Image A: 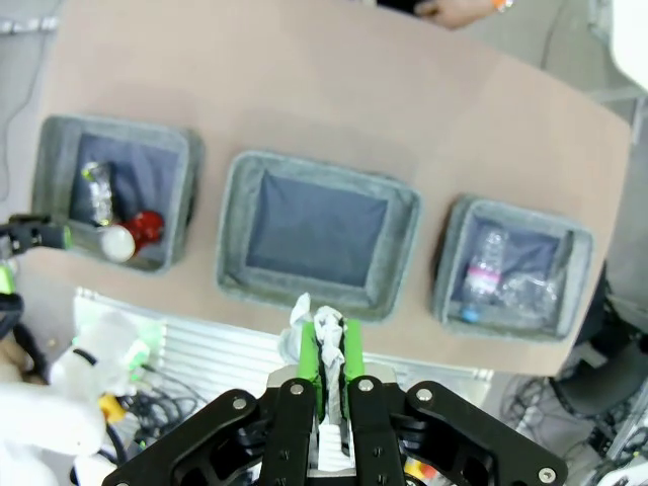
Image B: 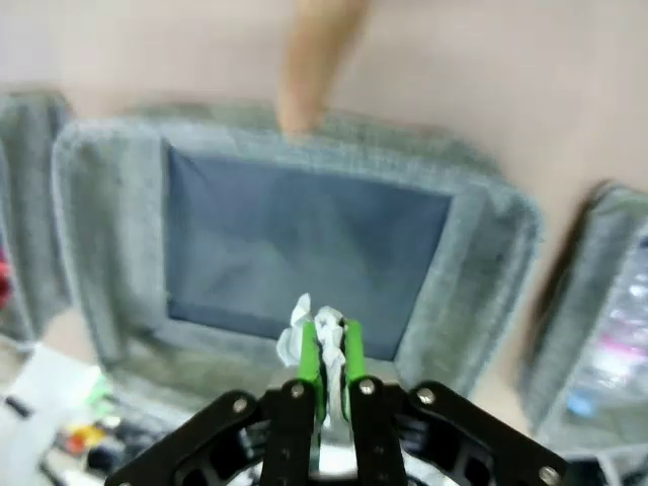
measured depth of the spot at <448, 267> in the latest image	259 mm
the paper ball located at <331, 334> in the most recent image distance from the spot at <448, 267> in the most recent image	153 mm
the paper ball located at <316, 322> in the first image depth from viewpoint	139 mm
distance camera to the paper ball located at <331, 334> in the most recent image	136 mm
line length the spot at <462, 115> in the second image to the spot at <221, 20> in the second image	176 mm
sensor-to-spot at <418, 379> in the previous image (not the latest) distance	853 mm
